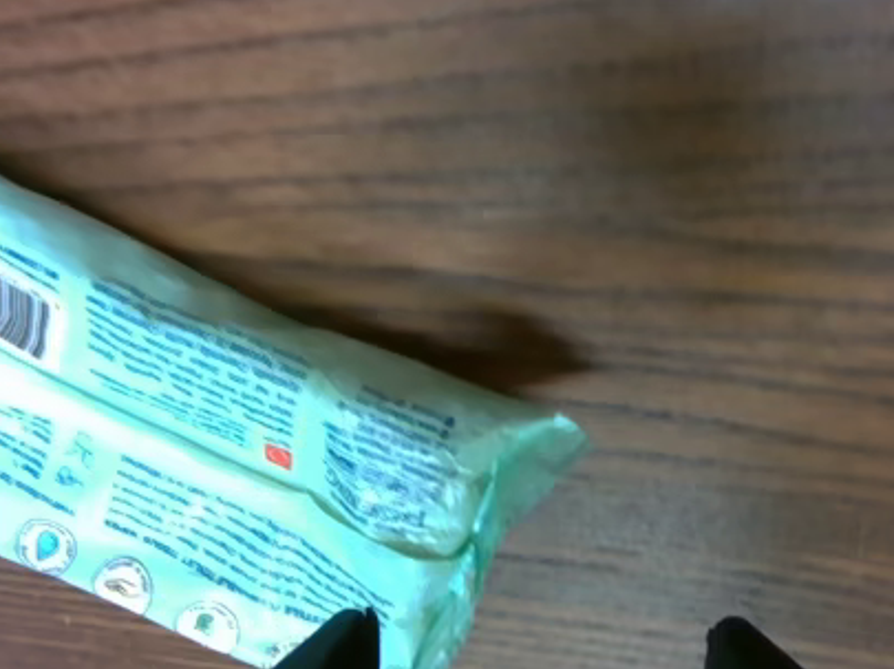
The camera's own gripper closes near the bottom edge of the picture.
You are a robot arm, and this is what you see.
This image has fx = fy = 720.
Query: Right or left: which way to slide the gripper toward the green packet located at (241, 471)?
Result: left
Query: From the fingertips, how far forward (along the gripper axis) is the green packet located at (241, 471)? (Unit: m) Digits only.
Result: 0.042
